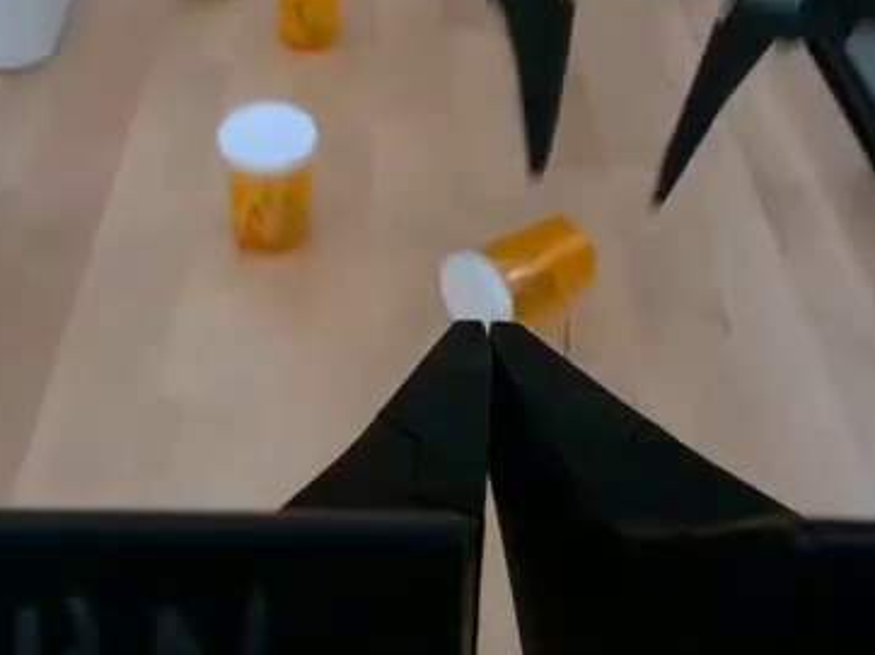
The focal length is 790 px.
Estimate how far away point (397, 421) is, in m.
0.075
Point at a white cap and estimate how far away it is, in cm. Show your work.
Position in the image: (267, 136)
Endpoints: (218, 138), (315, 138)
Span in the image = 315 - 218 = 97 px
Actual span ~ 4.4 cm
Distance from the camera = focal length * actual span / span in the image = 790 * 4.4 / 97 = 35.8 cm
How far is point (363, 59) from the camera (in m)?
0.518
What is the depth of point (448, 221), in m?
0.434
